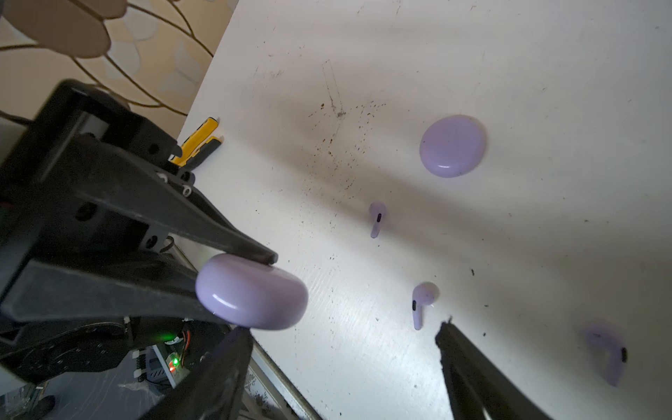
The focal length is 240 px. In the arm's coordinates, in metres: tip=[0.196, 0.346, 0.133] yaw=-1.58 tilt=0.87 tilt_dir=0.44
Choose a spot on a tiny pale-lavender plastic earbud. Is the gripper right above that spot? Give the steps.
Tiny pale-lavender plastic earbud: pixel (376, 209)
Where the gripper would land: (408, 306)
Gap right in the picture ≈ -0.020 m
Gap up in the picture ≈ 0.081 m
Picture right, in the arm's axes = (cos(yaw), sin(yaw)) = (cos(-1.58), sin(-1.58)) = (-0.009, -1.000)
Picture up, in the arm's axes = (-sin(yaw), cos(yaw)) = (1.000, -0.009)
Move = gap right × picture right + gap up × picture up = -0.020 × (-0.009, -1.000) + 0.081 × (1.000, -0.009) = (0.081, 0.019) m
Target = tip + move = (0.196, 0.346) + (0.081, 0.019) = (0.277, 0.365) m
Length of the move = √(0.081² + 0.019²) = 0.083 m
Lined up (within 0.02 m)? 0.083 ≥ 0.02, so no
